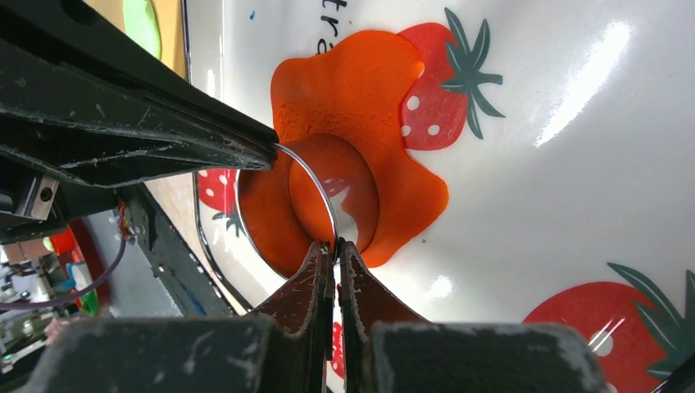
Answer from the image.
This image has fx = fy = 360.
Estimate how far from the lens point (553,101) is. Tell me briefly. 10.5 cm from the camera.
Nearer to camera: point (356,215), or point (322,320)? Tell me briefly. Point (322,320) sits closer.
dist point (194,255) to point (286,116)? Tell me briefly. Estimated: 23.9 cm.
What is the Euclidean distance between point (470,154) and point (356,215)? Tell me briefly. About 5.3 cm apart.
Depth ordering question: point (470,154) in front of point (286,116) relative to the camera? Yes.
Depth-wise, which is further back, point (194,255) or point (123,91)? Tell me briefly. The more distant is point (194,255).
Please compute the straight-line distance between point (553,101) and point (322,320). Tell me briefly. Just about 9.2 cm.
